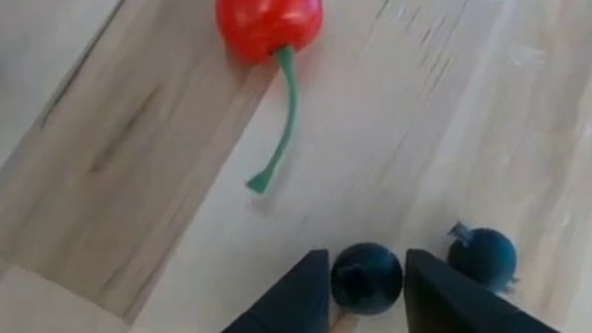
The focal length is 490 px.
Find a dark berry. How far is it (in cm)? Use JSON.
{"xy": [484, 253], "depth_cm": 10.6}
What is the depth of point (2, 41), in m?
0.116
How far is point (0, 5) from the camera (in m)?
0.118
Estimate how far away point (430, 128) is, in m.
0.120
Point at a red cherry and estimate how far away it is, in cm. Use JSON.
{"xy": [268, 2], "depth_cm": 10.4}
